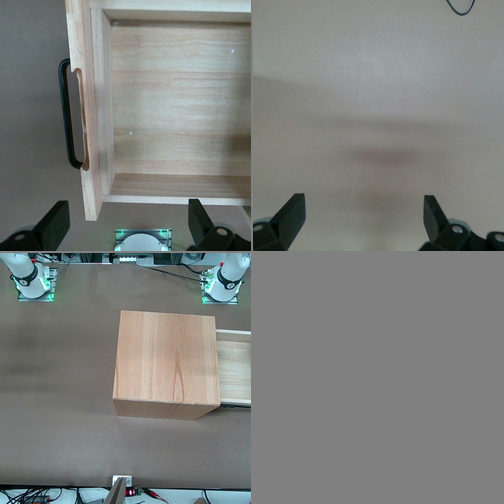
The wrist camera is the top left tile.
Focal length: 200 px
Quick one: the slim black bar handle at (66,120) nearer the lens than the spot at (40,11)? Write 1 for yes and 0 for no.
1
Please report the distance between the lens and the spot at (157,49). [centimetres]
30.8 cm
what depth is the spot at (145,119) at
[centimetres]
34.6 cm
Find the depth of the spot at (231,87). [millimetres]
315 mm
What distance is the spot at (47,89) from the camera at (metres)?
0.570 m
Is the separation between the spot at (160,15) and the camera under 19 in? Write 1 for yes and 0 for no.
1
